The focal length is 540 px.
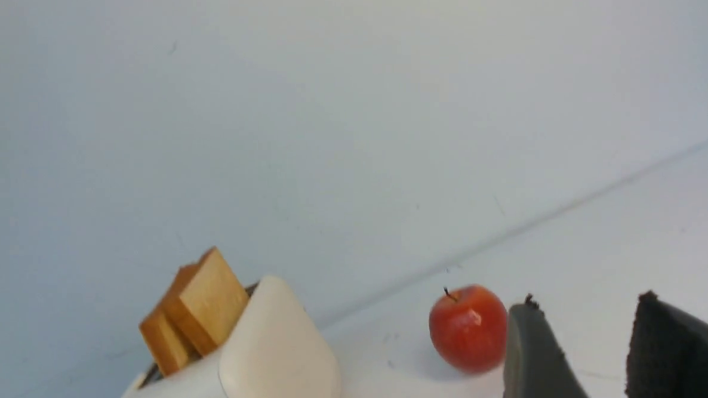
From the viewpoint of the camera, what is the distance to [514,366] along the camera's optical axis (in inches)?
3.56

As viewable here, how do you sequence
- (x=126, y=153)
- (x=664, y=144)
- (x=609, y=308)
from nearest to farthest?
(x=609, y=308) → (x=664, y=144) → (x=126, y=153)

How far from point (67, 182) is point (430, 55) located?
54.4cm

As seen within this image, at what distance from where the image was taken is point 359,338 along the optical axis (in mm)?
740

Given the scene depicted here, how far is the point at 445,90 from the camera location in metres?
0.725

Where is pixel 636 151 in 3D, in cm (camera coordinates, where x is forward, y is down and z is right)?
(72.8, -6.4, 38.3)

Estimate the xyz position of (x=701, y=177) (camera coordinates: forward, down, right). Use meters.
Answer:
(0.634, -0.026, 0.413)

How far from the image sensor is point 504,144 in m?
0.739

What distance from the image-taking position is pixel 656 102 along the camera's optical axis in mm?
708

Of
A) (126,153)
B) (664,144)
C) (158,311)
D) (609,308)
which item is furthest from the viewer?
(126,153)

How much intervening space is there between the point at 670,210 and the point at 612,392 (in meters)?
0.286

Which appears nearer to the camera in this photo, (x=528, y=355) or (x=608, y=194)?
(x=528, y=355)

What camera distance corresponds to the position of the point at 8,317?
872 mm

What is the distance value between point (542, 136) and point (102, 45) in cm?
60.1

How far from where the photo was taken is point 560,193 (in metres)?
0.751

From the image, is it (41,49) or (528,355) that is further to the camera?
(41,49)

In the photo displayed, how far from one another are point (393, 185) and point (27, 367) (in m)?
0.669

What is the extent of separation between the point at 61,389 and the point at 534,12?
3.028ft

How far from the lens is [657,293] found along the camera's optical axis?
19.11 inches

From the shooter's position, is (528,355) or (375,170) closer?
(528,355)

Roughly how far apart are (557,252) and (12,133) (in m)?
0.757

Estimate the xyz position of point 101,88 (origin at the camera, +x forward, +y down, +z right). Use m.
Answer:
(0.757, -0.150, -0.342)

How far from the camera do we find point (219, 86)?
2.439 feet
